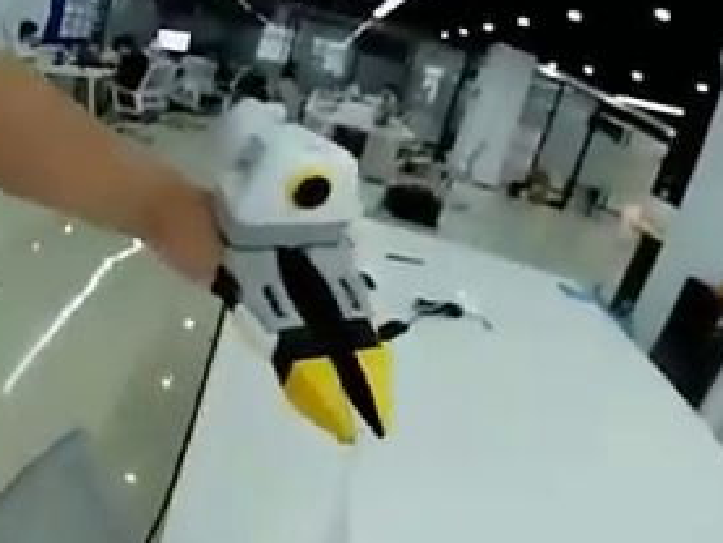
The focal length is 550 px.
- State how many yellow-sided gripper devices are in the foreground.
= There is one yellow-sided gripper device.
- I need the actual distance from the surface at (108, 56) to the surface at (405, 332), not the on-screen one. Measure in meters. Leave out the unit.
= 5.94
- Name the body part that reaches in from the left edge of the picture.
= It is a person's bare arm.
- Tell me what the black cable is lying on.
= The black cable is lying on the white table.
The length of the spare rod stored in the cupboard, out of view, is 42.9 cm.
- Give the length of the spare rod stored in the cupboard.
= 42.9 cm
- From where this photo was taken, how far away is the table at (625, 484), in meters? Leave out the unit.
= 0.85
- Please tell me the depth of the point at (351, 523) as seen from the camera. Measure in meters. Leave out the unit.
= 0.61
